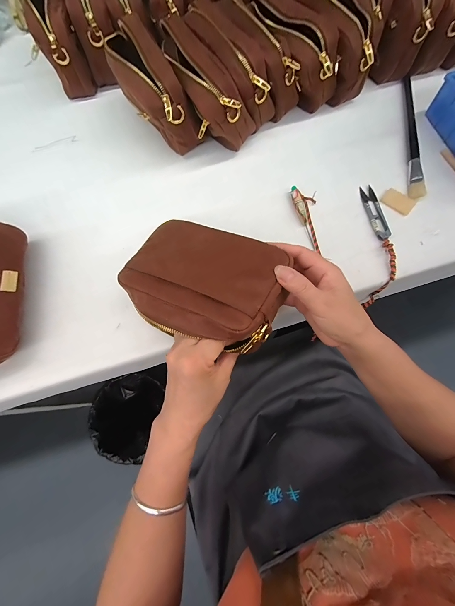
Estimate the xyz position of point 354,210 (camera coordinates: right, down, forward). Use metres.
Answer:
(0.204, -0.148, 0.410)

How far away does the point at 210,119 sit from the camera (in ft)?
1.245

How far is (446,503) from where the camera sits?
0.708ft

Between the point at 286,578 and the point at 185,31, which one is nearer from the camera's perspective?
the point at 286,578

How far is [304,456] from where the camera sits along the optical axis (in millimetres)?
310

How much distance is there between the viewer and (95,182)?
0.440 m

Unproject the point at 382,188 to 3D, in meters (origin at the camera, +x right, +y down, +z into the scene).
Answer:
(0.250, -0.184, 0.413)

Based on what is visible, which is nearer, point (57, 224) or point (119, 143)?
point (57, 224)

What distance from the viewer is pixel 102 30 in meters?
0.437

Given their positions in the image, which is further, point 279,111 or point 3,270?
point 279,111

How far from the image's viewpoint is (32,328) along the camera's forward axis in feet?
1.113

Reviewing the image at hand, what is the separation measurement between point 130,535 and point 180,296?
0.763ft

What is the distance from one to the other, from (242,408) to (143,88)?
52.6 cm

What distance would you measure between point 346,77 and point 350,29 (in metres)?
0.061

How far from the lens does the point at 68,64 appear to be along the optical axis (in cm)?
45.7

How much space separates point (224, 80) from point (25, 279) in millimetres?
387

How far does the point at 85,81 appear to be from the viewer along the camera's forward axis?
1.597ft

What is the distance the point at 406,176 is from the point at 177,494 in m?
0.551

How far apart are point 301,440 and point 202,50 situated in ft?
1.842

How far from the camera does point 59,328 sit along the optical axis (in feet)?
1.159

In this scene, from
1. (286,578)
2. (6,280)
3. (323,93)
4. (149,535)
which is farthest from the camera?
(323,93)

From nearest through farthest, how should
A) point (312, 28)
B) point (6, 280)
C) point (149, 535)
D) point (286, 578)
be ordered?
1. point (286, 578)
2. point (149, 535)
3. point (6, 280)
4. point (312, 28)

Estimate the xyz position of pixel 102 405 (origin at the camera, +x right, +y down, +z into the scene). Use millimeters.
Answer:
(-388, 320, 800)
